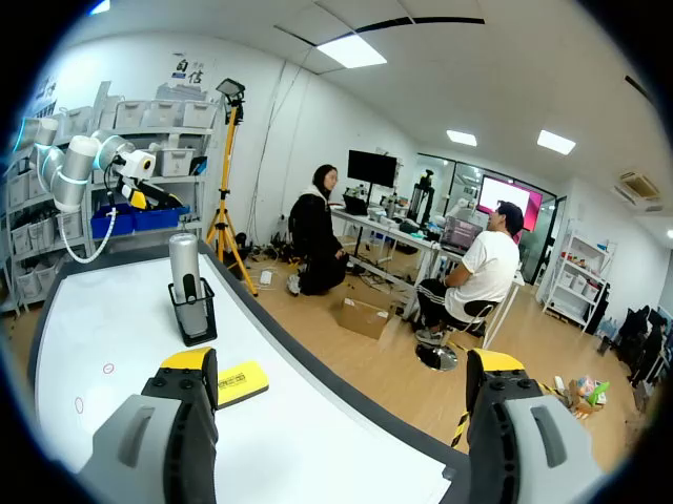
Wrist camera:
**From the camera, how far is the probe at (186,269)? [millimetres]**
287 millimetres

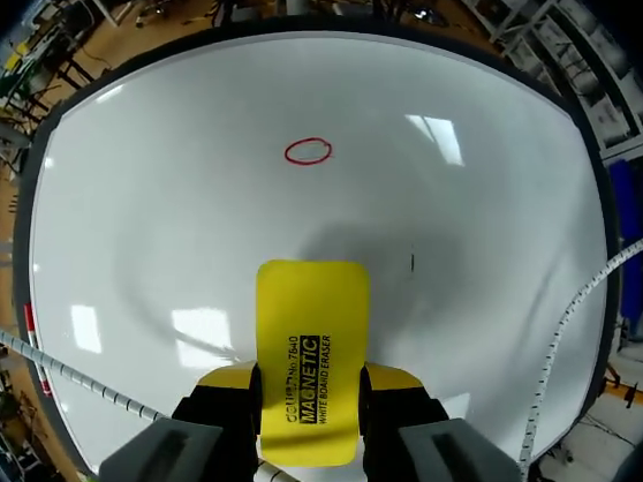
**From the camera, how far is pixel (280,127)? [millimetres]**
169 millimetres

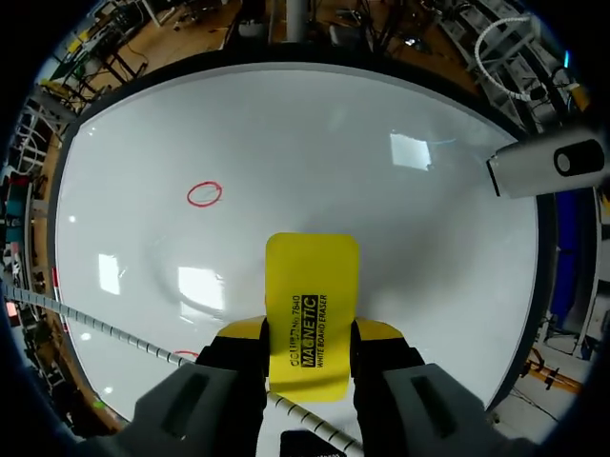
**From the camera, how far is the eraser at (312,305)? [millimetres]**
92 millimetres

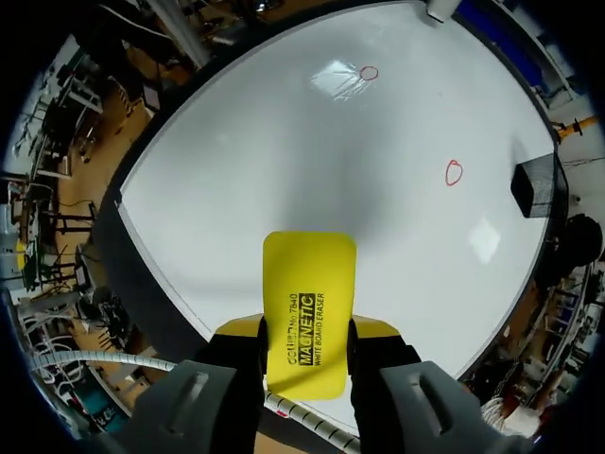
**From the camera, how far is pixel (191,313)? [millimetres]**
198 millimetres

